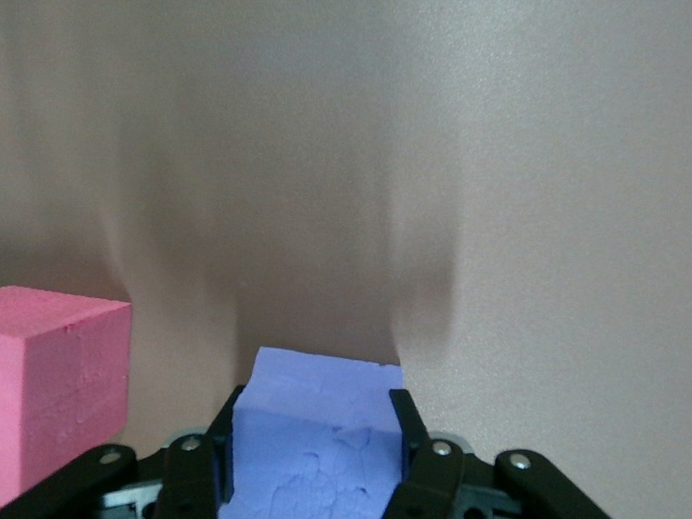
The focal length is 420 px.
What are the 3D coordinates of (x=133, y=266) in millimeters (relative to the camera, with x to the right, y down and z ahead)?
(-97, 1, 188)

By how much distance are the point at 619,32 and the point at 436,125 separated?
0.255 feet

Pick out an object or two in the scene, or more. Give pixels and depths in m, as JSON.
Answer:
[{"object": "purple block", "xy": [315, 443], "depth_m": 0.123}]

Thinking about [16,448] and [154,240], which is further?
[154,240]

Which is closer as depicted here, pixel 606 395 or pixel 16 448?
pixel 16 448

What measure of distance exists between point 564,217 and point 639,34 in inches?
2.95

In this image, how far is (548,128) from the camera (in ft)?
0.55

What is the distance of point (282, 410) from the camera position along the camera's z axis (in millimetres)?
125

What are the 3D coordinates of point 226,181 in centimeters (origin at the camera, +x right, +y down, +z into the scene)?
(-5.3, -3.6, 18.1)

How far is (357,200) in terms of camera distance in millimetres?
177

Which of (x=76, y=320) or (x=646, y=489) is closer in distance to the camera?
(x=76, y=320)

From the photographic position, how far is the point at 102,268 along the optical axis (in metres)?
0.19

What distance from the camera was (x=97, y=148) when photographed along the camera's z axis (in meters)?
0.18

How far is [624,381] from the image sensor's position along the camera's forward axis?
17.6cm

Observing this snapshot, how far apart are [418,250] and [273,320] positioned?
7.1 centimetres

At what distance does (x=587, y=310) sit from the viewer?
17.5 cm

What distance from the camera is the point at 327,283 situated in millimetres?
182

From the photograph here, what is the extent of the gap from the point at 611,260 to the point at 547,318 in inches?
1.38
